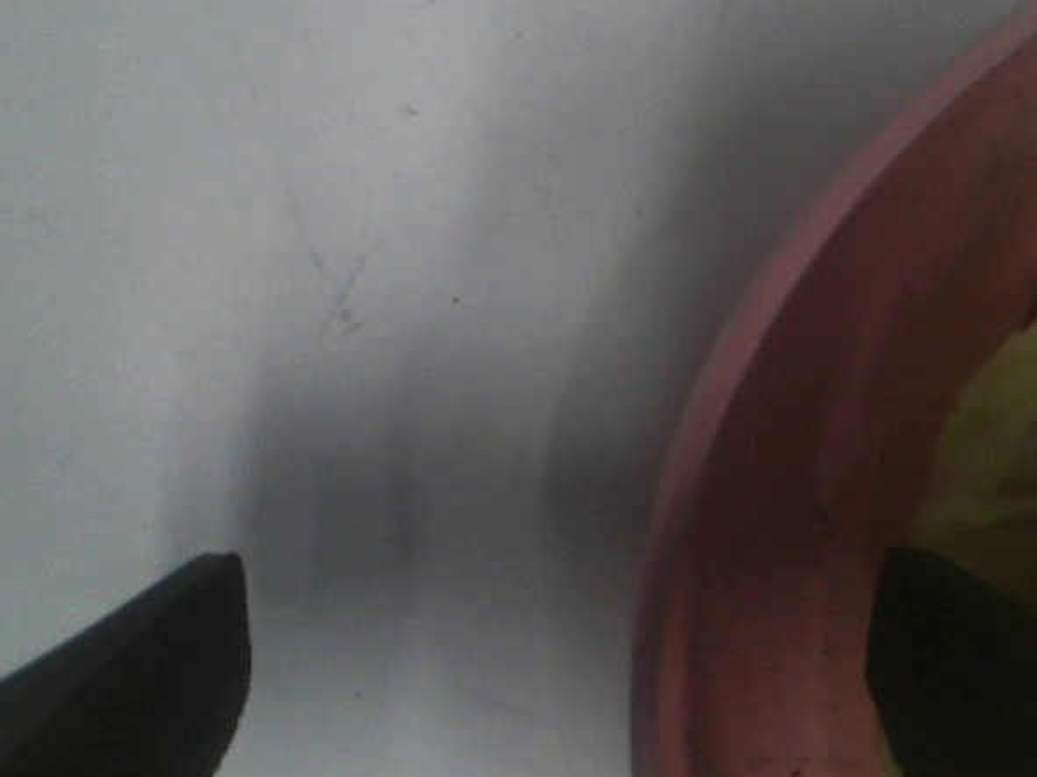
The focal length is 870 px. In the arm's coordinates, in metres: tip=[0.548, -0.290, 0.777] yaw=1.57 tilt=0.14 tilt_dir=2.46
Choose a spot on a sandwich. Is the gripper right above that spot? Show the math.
Sandwich: pixel (1036, 441)
Going straight down, the gripper lands at: (547, 545)
Offset right in the picture ~ 0.063 m
Offset up in the picture ~ 0.025 m
Picture right, in the arm's axes = (cos(yaw), sin(yaw)) = (cos(1.57), sin(1.57)) = (0.001, 1.000)
Picture up, in the arm's axes = (-sin(yaw), cos(yaw)) = (-1.000, 0.001)
Move = offset right * picture right + offset up * picture up = 0.063 * (0.001, 1.000) + 0.025 * (-1.000, 0.001) = (-0.025, 0.063) m
Goal = tip + move = (0.548, -0.290) + (-0.025, 0.063) = (0.523, -0.227) m
Distance to move = sqrt((-0.025)**2 + 0.063**2) = 0.068 m
Lined up (within 0.02 m)? 0.068 >= 0.02, so no
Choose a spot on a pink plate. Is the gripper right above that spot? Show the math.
Pink plate: pixel (771, 527)
Going straight down, the gripper lands at: (547, 545)
Offset right in the picture ~ 0.032 m
Offset up in the picture ~ 0.009 m
Picture right, in the arm's axes = (cos(yaw), sin(yaw)) = (cos(1.57), sin(1.57)) = (0.001, 1.000)
Picture up, in the arm's axes = (-sin(yaw), cos(yaw)) = (-1.000, 0.001)
Move = offset right * picture right + offset up * picture up = 0.032 * (0.001, 1.000) + 0.009 * (-1.000, 0.001) = (-0.009, 0.032) m
Goal = tip + move = (0.548, -0.290) + (-0.009, 0.032) = (0.539, -0.258) m
Distance to move = sqrt((-0.009)**2 + 0.032**2) = 0.033 m
Lined up (within 0.02 m)? 0.033 >= 0.02, so no
